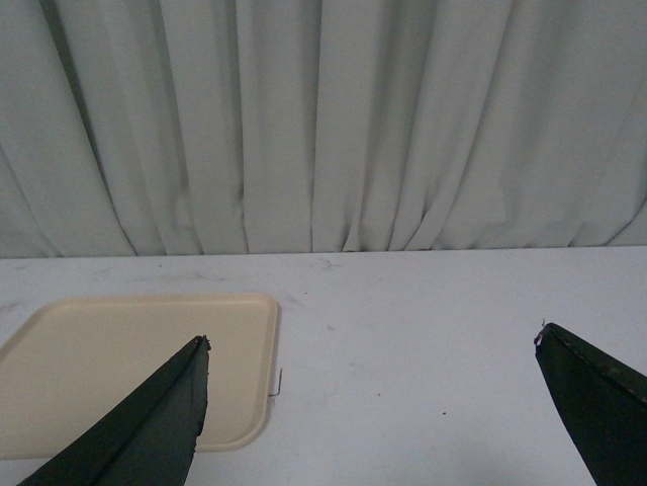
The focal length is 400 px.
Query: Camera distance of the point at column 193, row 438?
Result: 0.093 m.
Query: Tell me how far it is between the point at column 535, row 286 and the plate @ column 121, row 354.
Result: 0.561 m.
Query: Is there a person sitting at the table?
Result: No, nobody is sitting at the table.
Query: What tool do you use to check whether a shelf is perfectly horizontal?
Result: A spirit level
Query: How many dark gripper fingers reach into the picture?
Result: Two dark gripper fingers reach into the picture.
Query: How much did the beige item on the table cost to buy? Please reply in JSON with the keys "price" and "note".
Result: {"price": null, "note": "The photo doesn't show what the beige item cost, so I can't tell."}
